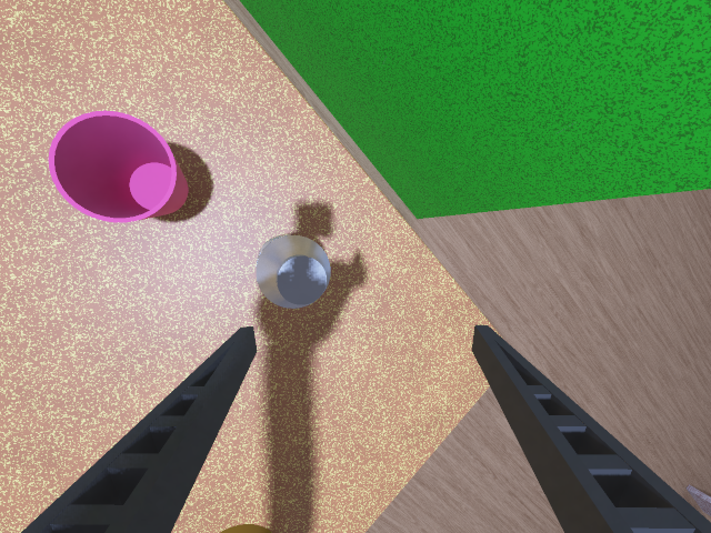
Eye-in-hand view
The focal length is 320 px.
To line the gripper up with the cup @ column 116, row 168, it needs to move 20.4 centimetres to the left.
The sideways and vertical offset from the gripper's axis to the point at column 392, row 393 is 3.9 centimetres to the right and 23.7 centimetres down.
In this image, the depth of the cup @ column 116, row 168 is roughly 26.6 centimetres.
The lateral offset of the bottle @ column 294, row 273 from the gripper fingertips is 4.0 centimetres to the left.
